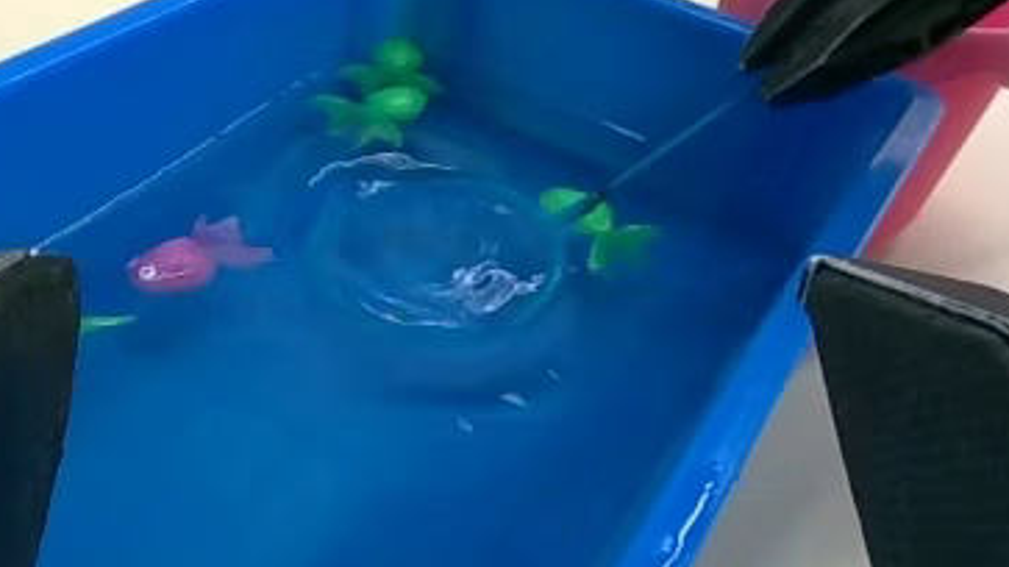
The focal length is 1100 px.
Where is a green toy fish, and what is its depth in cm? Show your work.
Position in the image: (615, 248)
Edge pixels: (539, 203), (644, 260)
Size in the image = √((644 − 539)² + (260 − 203)²) = 119 px
Physical size ≈ 3.8 cm
Distance from the camera = focal length × physical size / size in the image = 1100 × 3.8 / 119 = 35.1 cm
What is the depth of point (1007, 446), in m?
0.069
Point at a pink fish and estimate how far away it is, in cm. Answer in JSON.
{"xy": [182, 262], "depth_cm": 29.9}
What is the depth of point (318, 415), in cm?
26.8
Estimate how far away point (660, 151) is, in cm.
33.5
